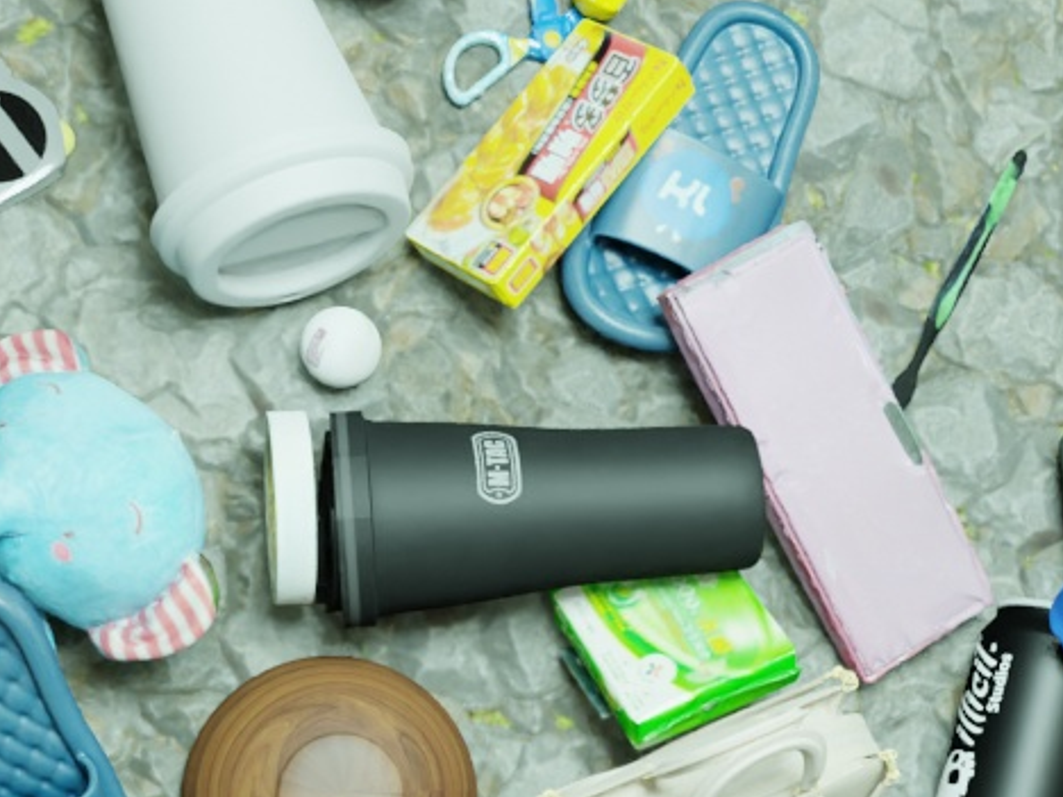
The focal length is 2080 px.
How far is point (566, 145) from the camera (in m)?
1.058
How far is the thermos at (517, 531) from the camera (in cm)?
102.6
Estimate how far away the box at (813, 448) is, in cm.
108.9
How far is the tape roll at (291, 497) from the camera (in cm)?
101.2
